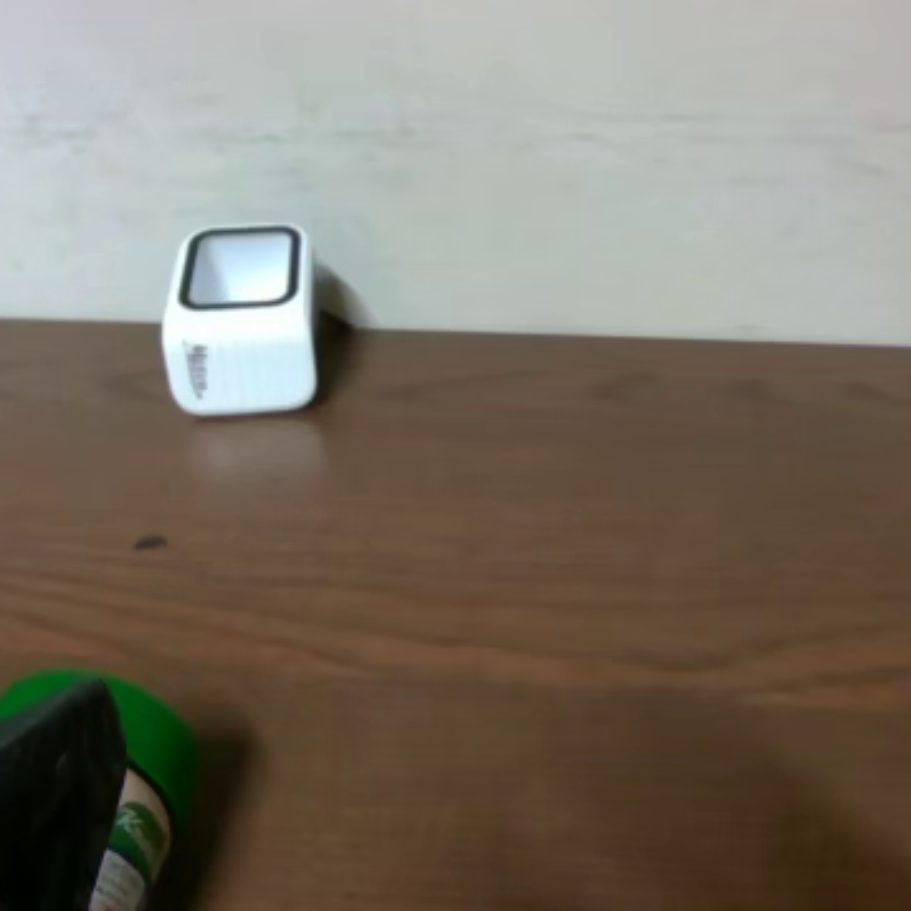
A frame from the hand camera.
How far does the camera sit from the green-lidded jar seen at [163, 755], in centimeters? Round it. Answer in a sentence. Its depth is about 25 centimetres.
How far left/right must the TCP travel to sit in line with the green-lidded jar seen at [163, 755], in centimeters? Round it. Tell me briefly. About 11 centimetres to the left.
